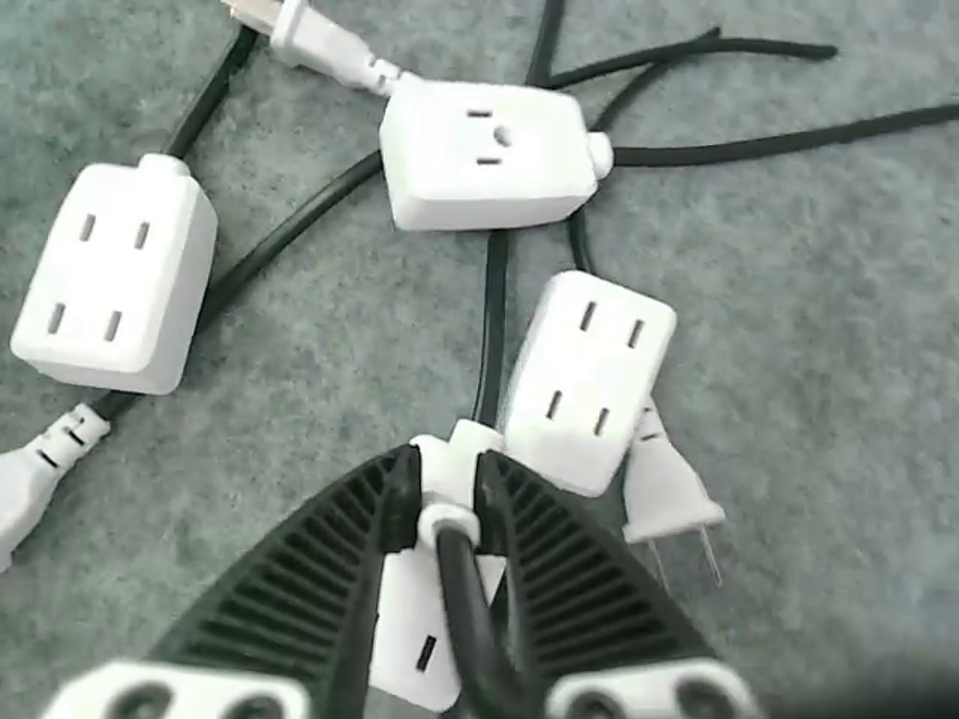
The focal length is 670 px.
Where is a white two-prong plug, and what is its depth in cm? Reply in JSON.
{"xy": [667, 502], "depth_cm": 16.3}
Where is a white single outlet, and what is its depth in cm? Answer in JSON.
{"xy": [487, 155], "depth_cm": 16.2}
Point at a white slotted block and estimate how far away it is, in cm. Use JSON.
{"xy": [421, 652], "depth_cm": 14.1}
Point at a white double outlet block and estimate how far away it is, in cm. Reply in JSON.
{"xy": [588, 376], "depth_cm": 15.7}
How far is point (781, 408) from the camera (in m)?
0.188
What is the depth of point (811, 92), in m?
0.207
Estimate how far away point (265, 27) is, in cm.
16.7
